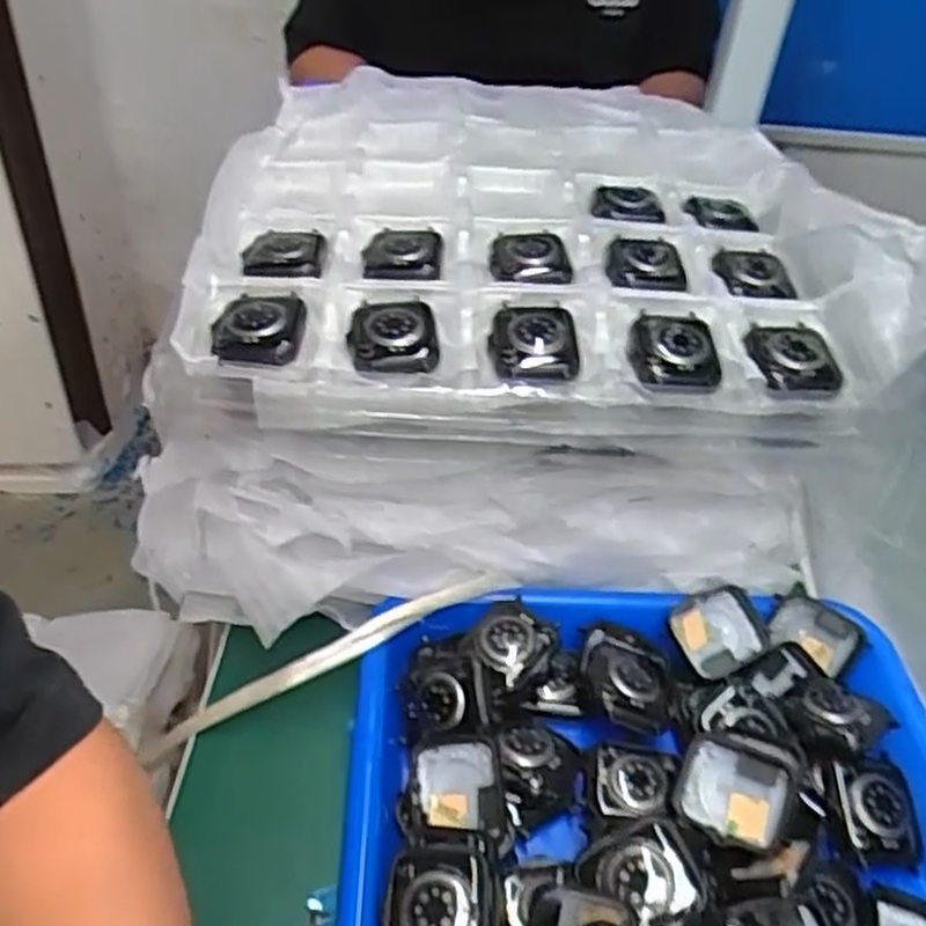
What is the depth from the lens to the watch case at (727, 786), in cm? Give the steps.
Edge pixels: (679, 772), (791, 817)
Real span across the view ≈ 4.9 cm
Span in pixels = √((791 - 679)² + (817 - 772)²) = 121 px
Focal length ≈ 860 px
Distance = focal length · real span / span in pixels = 860 · 4.9 / 121 = 34.8 cm
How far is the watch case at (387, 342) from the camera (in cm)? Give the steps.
Edge pixels: (346, 338), (437, 338)
Real span across the view ≈ 3.9 cm
Span in pixels = 437 - 346 = 91 px
Distance = focal length · real span / span in pixels = 860 · 3.9 / 91 = 36.9 cm
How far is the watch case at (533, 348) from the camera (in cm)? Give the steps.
Edge pixels: (488, 344), (577, 344)
Real span across the view ≈ 3.8 cm
Span in pixels = 577 - 488 = 89 px
Distance = focal length · real span / span in pixels = 860 · 3.8 / 89 = 36.7 cm
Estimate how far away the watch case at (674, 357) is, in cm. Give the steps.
Edge pixels: (628, 356), (718, 356)
Real span across the view ≈ 3.9 cm
Span in pixels = 718 - 628 = 90 px
Distance = focal length · real span / span in pixels = 860 · 3.9 / 90 = 37.3 cm
